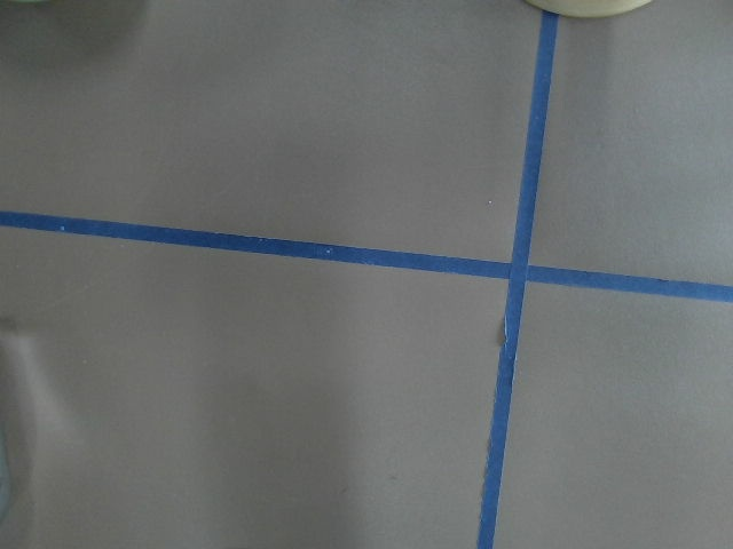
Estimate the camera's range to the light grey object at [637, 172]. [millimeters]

323 mm

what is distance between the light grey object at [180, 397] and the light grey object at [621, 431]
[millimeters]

279 mm

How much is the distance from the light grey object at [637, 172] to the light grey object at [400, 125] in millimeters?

147 mm

